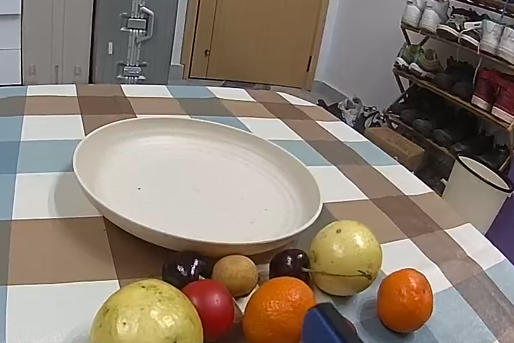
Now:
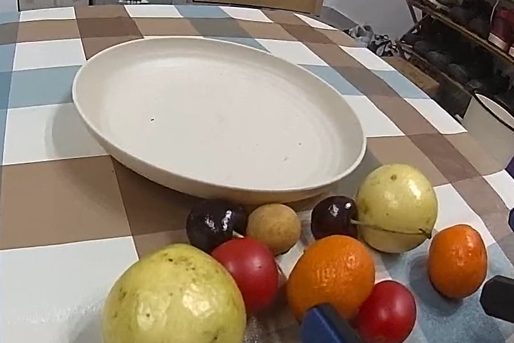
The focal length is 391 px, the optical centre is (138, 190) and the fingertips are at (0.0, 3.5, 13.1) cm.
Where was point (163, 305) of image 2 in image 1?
[135, 317]
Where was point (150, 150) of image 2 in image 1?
[136, 211]
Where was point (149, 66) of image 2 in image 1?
[139, 142]
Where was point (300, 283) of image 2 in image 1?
[250, 314]
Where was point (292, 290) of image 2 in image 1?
[245, 321]
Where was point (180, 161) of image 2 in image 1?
[160, 221]
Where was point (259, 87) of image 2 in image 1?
[233, 162]
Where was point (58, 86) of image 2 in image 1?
[60, 157]
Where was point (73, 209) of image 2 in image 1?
[69, 257]
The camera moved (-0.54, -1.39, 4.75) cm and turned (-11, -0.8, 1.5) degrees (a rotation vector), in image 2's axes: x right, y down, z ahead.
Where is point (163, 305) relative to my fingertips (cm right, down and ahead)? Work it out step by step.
Same point in image 1: (135, 317)
Lens distortion: small
With the camera's turn undone = (135, 317) rotated by (11, 0.8, -1.5) degrees = (143, 238)
Shift in y = 238 − 305 = -67 px
Pixels from centre = 238 − 190 = 48 px
Depth = (focal length × move down − pixels from centre × move ahead) / shift = (391 × (-1.39) − 48 × 4.75) / (-67) = (-543.49 − 228) / (-67) = -771.49 / (-67) = 11.5 cm
Right of the camera = (x − centre x) × depth / focal length = (163 − 138) × 11.5 / 391 = 0.7 cm
Down from the camera = (y − centre y) × depth / focal length = (305 − 190) × 11.5 / 391 = 3.4 cm
From the fingertips = (right, down, depth) − fingertips = (0.7, 3.4, 11.5) − (0.0, 3.5, 13.1) = (0.7, -0.1, -1.6) cm
Would the fingertips close on that exact spot? yes
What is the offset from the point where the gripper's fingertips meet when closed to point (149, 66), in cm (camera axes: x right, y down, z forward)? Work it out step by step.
Same point in image 1: (139, 142)
Lens distortion: small
With the camera's turn undone = (139, 142) rotated by (11, 0.8, -1.5) degrees = (142, 63)
Shift in x = 142 − 149 = -7 px, too small to triangulate
Depth by eye ≈ 32.4 cm
Right of the camera ≈ 1.0 cm
Down from the camera ≈ -10.7 cm
From the fingertips = (right, down, depth) − fingertips = (1.0, -10.7, 32.4) − (0.0, 3.5, 13.1) = (1.0, -14.2, 19.3) cm
Would the fingertips close on that exact spot? no
